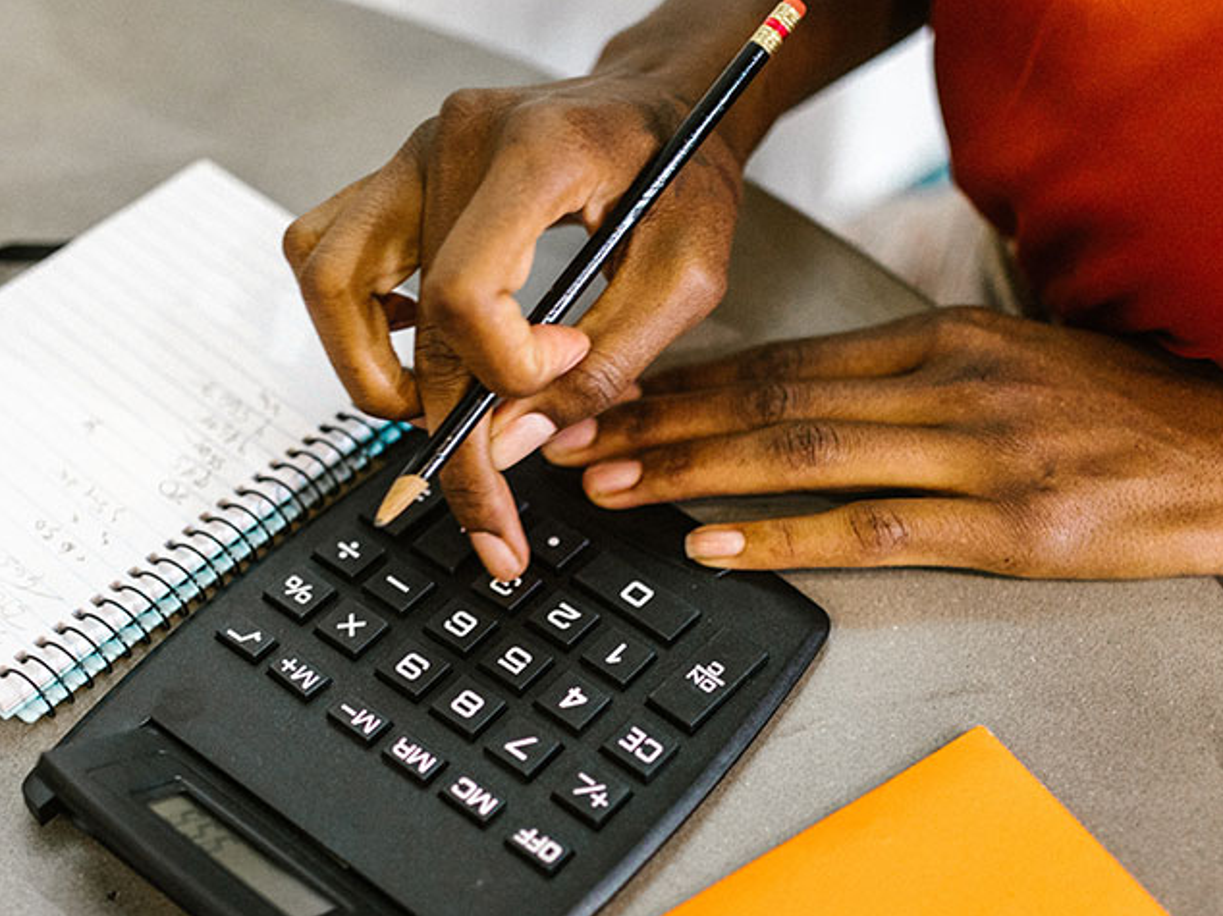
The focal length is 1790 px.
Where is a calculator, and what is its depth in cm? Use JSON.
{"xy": [425, 745], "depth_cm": 42.1}
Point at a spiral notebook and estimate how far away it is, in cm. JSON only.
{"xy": [76, 446], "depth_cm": 49.3}
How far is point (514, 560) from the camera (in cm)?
45.2
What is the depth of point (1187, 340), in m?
0.510
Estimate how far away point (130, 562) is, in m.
0.465
